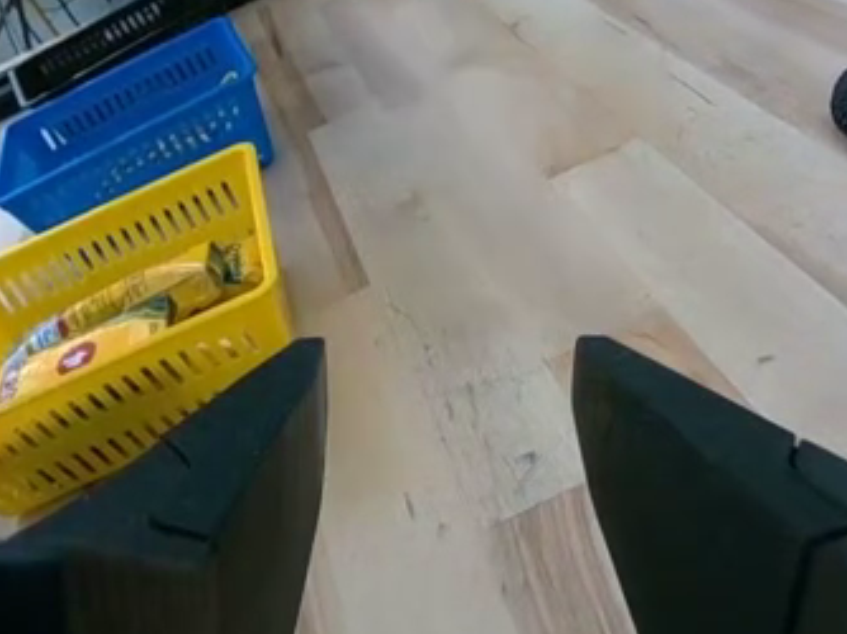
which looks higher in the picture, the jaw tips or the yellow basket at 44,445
The jaw tips.
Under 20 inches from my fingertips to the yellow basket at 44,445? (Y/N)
Y.
